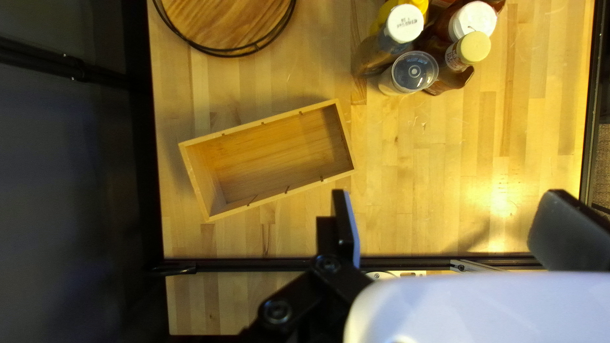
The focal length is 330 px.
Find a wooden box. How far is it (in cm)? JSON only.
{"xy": [267, 158], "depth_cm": 60.2}
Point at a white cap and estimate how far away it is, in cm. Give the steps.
Location: (405, 18)
Edges: (386, 23), (423, 23)
Size in pixels = 423 - 386 = 37 px
Physical size ≈ 4.1 cm
Distance from the camera = focal length × physical size / size in pixels = 330 × 4.1 / 37 = 36.6 cm
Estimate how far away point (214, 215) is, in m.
0.51
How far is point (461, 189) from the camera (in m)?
0.61
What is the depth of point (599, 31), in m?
0.56
